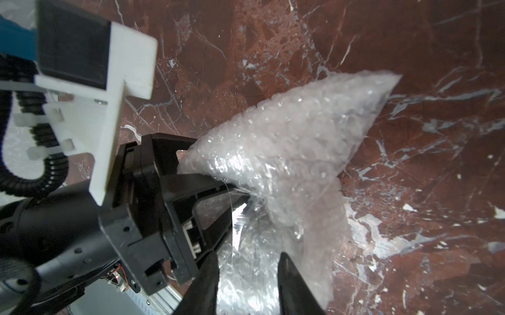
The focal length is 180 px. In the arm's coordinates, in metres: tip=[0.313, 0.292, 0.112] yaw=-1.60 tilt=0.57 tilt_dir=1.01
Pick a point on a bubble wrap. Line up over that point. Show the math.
Bubble wrap: at (283, 149)
Going straight down, the gripper lands at: (295, 194)
Offset right in the image ≈ 0.014 m, after correcting for the viewing angle (in raw pixels, the point is left of the landing spot)
Offset up in the image ≈ 0.055 m
Image right, in the arm's axes = (cos(yaw), sin(yaw)) = (cos(-1.60), sin(-1.60)) = (-0.029, -1.000)
Image up, in the arm's axes = (-sin(yaw), cos(yaw)) = (1.000, -0.029)
Move = offset right × image right + offset up × image up = 0.014 × (-0.029, -1.000) + 0.055 × (1.000, -0.029) = (0.055, -0.016) m
Goal = tip + move = (0.313, 0.292) + (0.055, -0.016) = (0.368, 0.276) m
Distance to move = √(0.055² + (-0.016)²) = 0.057 m
Lined up to begin with (within 0.02 m)? 0.057 ≥ 0.02, so no
